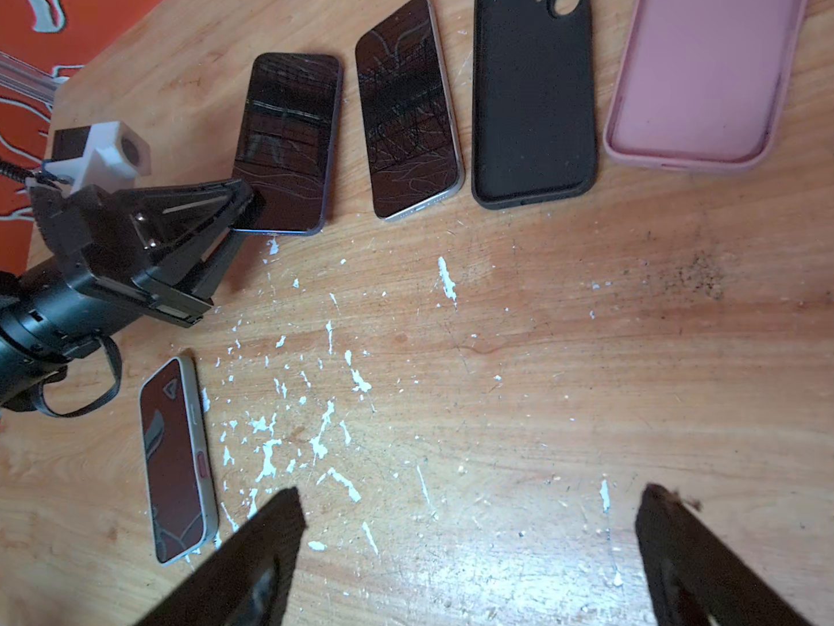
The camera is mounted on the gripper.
Input: What's the sideways correction so the jaws line up with the empty pink case at (708,58)?
Output: right 11.9cm
Input: Is the blue case at (290,142) inside 60cm of the manipulator's finger tips?
Output: yes
Input: What lateral and vertical jog brings the TCP onto the line toward the empty black case at (532,100)?
Output: right 4.0cm, then up 7.6cm
Input: How far must the jaws travel forward to reach the level of the empty black case at (532,100)?
Output: roughly 18.9cm
Input: Estimate the left/right move needed to align the gripper with the bare phone.
Output: left 4.1cm
Input: What's the approach distance from the fingertips to the empty pink case at (708,58)?
Output: roughly 15.4cm
